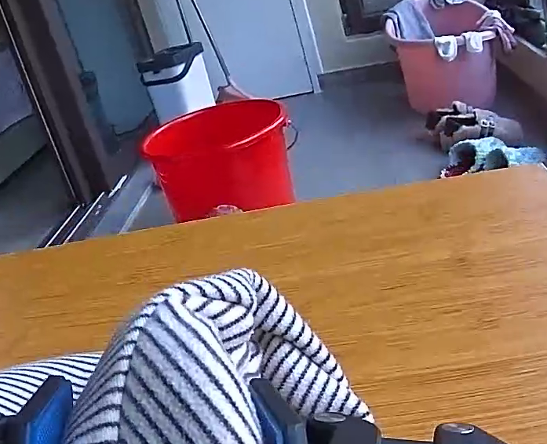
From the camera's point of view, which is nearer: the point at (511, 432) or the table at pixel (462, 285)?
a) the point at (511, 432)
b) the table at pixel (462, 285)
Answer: a
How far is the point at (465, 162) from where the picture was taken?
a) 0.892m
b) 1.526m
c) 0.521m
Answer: b
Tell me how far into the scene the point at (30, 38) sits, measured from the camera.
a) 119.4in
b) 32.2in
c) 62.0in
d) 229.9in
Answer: c
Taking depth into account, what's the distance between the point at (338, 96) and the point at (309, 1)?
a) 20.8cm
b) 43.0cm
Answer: b
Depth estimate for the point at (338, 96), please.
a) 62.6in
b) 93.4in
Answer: b
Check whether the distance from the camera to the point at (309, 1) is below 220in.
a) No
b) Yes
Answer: b
